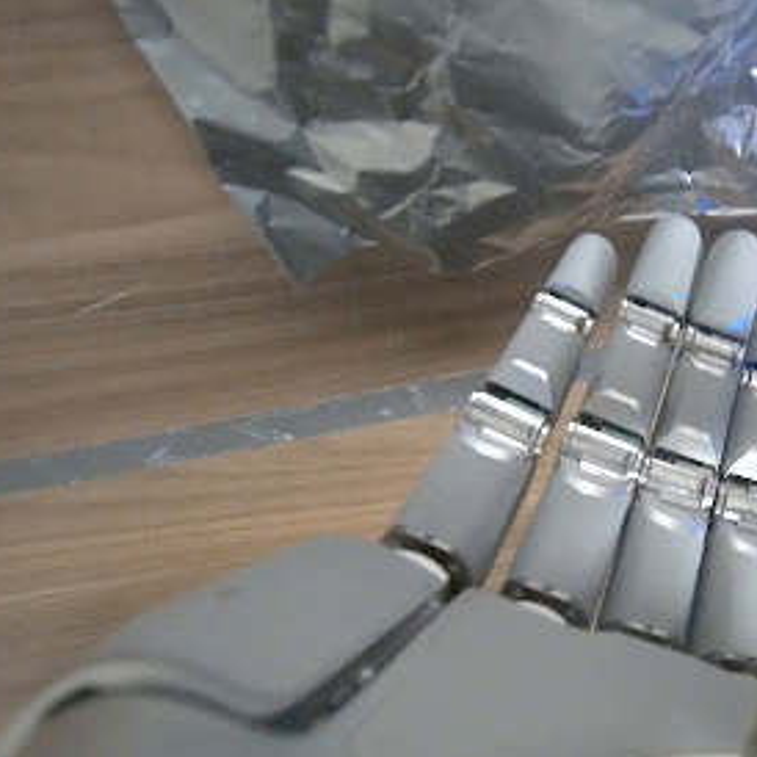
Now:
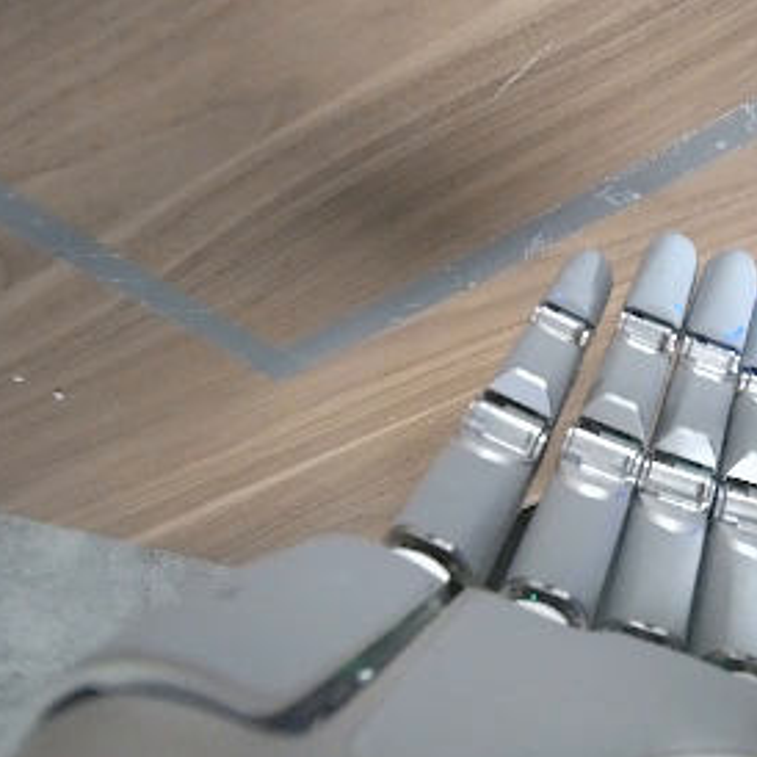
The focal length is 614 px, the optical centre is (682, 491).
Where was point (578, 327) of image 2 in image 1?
moved
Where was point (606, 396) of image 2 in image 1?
moved
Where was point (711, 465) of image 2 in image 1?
moved
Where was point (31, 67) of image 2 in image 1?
out of view
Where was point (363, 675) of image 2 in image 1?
on the gripper
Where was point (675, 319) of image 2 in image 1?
moved
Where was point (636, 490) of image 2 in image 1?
moved
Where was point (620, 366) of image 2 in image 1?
moved
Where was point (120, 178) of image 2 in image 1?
out of view
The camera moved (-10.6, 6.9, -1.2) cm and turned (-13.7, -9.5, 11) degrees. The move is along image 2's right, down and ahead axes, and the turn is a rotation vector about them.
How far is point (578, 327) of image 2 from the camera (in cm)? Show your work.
In image 1: it moved, so can't triangulate
Depth ≈ 12.7 cm
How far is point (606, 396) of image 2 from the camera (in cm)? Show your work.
In image 1: it moved, so can't triangulate
Depth ≈ 11.4 cm
